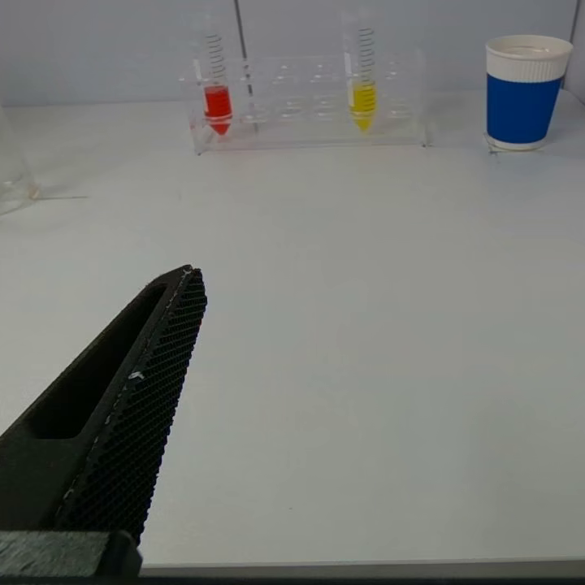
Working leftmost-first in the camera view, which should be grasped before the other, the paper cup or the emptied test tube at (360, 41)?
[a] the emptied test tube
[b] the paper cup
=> [a]
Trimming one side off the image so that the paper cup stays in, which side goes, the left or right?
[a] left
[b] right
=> [a]
